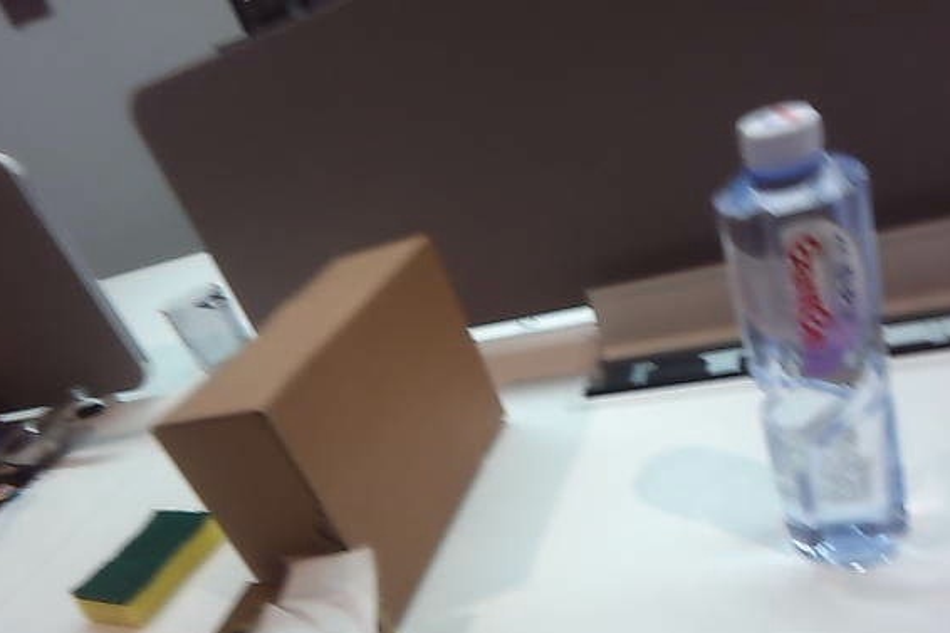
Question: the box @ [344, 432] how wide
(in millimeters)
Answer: 241mm

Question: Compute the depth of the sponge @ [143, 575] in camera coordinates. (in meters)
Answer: 0.607m

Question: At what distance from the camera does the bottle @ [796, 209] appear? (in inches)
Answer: 12.4in

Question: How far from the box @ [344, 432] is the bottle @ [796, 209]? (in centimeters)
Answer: 27.8cm

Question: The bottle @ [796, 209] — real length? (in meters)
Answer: 0.240m

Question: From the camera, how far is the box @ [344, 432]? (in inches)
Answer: 18.3in

